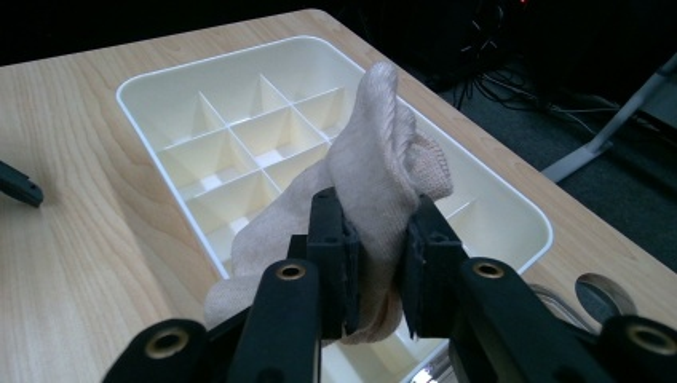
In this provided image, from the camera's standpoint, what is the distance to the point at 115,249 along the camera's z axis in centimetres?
26.5

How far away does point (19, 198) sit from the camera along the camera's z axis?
0.883 ft

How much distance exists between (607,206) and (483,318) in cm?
151.0

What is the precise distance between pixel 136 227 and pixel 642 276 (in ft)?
1.420

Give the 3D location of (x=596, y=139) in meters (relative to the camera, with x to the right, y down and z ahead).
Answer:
(1.009, -0.202, 1.345)

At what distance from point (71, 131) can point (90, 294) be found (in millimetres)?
184

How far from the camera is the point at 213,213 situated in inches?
10.48

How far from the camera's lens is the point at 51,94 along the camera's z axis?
36.9 cm

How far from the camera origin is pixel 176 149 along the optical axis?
10.93 inches

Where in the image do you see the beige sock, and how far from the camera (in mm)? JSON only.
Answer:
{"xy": [376, 160], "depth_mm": 88}

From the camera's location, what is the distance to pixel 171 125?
0.320m

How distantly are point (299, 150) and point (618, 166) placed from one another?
1562mm

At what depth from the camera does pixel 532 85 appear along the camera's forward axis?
5.429ft

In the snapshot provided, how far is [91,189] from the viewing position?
297 millimetres

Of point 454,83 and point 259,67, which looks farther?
point 454,83

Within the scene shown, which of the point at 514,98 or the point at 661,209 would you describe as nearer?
the point at 661,209

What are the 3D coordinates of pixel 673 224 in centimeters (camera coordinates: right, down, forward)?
(117.6, 11.6, 121.2)

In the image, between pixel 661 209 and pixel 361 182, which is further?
pixel 661 209
